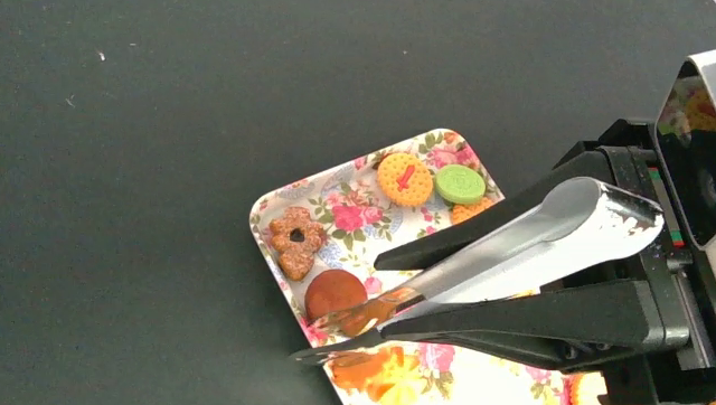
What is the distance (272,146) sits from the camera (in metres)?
0.395

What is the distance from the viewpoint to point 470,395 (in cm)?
35.0

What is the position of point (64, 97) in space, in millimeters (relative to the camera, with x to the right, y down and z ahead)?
(-212, -76, 362)

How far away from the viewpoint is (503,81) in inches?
20.31

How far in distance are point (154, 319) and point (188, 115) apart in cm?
15.8

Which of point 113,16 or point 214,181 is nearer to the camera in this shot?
point 214,181

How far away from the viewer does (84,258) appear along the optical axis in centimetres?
31.8

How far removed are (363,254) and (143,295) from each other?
0.501 ft

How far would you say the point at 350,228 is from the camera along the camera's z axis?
1.247ft

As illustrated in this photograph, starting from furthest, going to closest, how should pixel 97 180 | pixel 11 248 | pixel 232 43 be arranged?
pixel 232 43
pixel 97 180
pixel 11 248

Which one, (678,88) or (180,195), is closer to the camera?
(678,88)

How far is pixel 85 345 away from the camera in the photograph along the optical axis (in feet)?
0.977

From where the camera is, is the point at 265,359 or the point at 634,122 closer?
the point at 634,122

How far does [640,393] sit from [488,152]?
326 mm

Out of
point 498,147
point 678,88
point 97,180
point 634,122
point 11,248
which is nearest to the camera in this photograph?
point 678,88

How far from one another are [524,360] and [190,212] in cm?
25.3

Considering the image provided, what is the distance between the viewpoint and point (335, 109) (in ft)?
1.412

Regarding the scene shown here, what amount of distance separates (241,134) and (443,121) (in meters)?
0.190

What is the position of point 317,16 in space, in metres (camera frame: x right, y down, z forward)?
(-0.039, -0.180, 0.474)

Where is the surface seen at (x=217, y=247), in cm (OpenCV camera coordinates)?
(-9.8, 3.2, 34.6)

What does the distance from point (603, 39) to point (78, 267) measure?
63.1 cm

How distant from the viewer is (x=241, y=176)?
0.376m

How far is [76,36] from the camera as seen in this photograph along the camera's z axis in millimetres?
387
